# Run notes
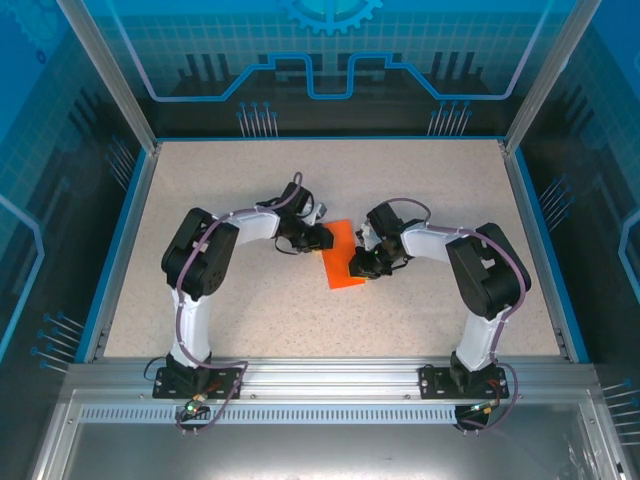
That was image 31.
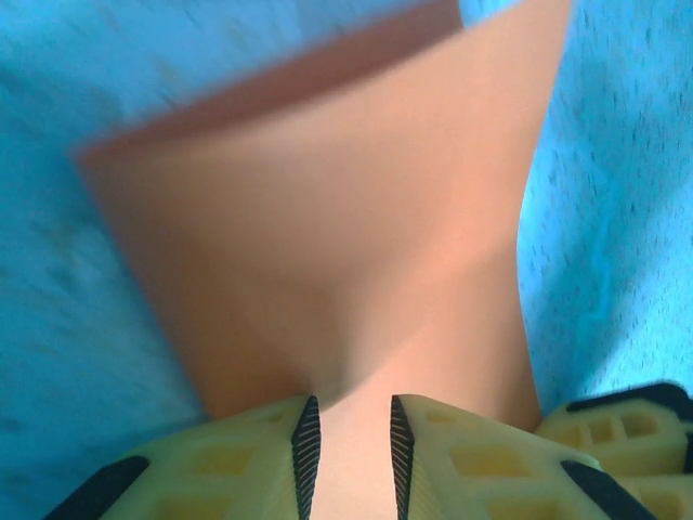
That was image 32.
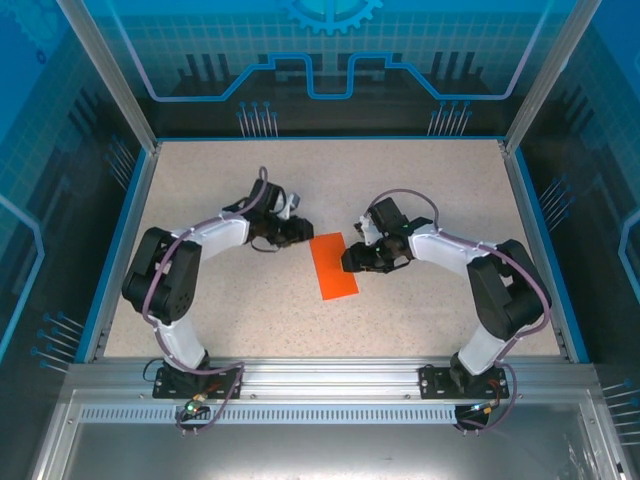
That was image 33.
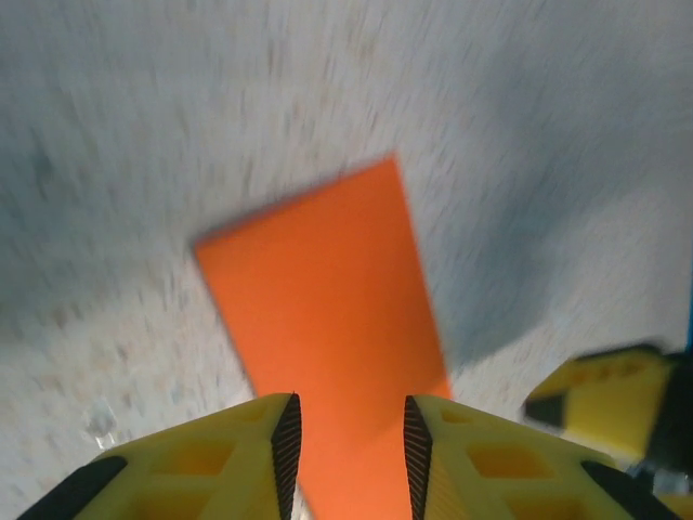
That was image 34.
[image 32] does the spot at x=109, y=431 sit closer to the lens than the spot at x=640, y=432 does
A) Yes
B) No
A) Yes

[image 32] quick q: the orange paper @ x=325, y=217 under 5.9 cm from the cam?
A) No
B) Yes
A) No

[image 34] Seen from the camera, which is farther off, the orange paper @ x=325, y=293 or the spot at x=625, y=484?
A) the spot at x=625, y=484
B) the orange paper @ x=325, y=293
B) the orange paper @ x=325, y=293

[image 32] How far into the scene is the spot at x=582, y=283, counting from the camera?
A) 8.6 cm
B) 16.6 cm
B) 16.6 cm

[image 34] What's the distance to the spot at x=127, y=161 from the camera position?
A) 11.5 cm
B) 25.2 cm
A) 11.5 cm

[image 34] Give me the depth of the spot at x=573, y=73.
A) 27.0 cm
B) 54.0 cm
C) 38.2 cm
A) 27.0 cm

